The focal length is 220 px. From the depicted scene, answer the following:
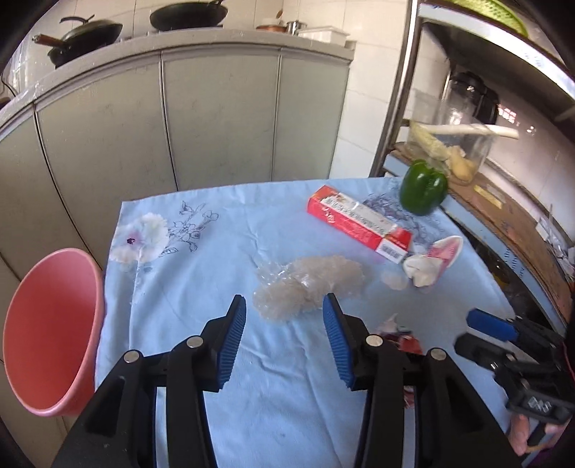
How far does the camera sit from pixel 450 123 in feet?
1.164

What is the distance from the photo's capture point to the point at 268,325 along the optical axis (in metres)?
0.183

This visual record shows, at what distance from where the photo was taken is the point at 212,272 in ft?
0.700

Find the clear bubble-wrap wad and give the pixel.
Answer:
[309, 284]

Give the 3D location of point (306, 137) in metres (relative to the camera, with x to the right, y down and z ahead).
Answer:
(0.090, -0.468, 0.888)

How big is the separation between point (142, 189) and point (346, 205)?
2.110 feet

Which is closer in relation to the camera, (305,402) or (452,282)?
(305,402)

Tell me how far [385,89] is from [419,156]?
0.528 m

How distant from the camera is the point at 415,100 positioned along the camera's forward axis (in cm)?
34.0

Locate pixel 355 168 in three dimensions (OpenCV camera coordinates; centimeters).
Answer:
(34.3, -37.3, 101.0)

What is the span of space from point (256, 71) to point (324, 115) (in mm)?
397

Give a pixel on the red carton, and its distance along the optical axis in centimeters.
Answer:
[358, 221], 25.3 centimeters

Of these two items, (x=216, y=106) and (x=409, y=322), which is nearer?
(x=409, y=322)

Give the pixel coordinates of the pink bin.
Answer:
(50,331)

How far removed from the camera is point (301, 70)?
63.9 cm

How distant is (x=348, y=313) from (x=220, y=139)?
2.254ft

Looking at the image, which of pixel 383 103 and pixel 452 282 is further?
pixel 383 103

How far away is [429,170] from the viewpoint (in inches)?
10.81

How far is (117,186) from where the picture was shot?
0.524m

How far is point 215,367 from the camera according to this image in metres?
0.068
